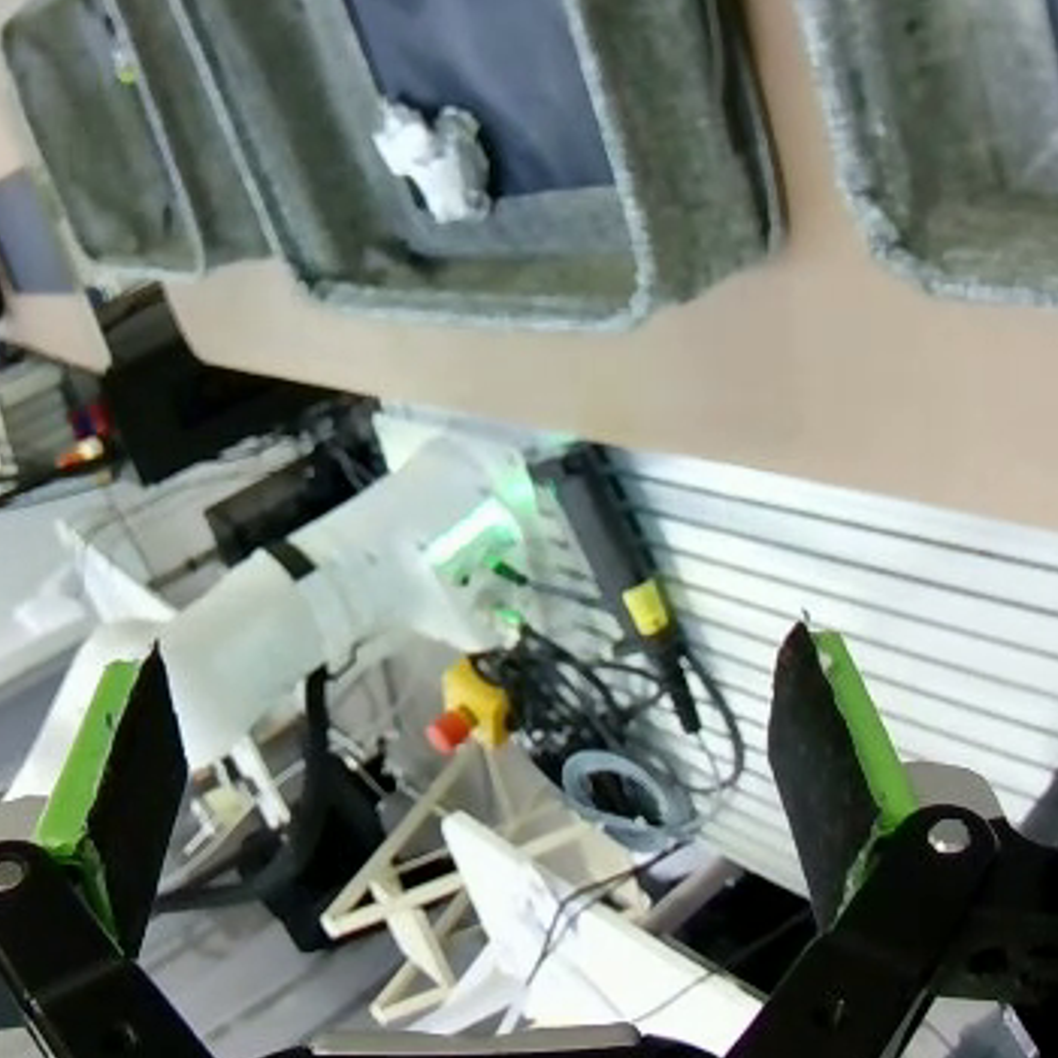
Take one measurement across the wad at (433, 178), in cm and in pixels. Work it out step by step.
Real size: about 5.1 cm
Opposite edges: (433, 119), (433, 219)
Size in pixels = 219 - 119 = 100 px
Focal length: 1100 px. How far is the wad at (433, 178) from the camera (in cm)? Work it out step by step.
Depth = focal length * real size / size in pixels = 1100 * 5.1 / 100 = 56.1 cm
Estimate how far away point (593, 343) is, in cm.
52.3
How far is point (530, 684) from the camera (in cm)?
102.1
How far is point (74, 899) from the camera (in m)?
0.090
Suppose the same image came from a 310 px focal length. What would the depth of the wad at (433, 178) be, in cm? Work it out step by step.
Depth = focal length * real size / size in pixels = 310 * 5.1 / 100 = 15.8 cm
